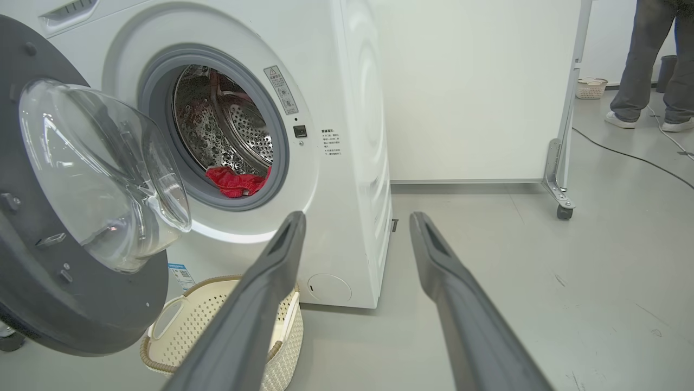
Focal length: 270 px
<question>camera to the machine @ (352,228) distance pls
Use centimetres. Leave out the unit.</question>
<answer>52.9</answer>
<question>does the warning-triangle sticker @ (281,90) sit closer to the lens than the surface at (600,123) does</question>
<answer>Yes</answer>
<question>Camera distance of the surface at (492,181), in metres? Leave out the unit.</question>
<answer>1.011</answer>
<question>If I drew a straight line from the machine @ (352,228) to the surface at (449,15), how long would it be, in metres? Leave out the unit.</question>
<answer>0.730</answer>
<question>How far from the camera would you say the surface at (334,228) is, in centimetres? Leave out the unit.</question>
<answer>53.8</answer>
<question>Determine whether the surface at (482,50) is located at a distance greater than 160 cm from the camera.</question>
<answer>No</answer>
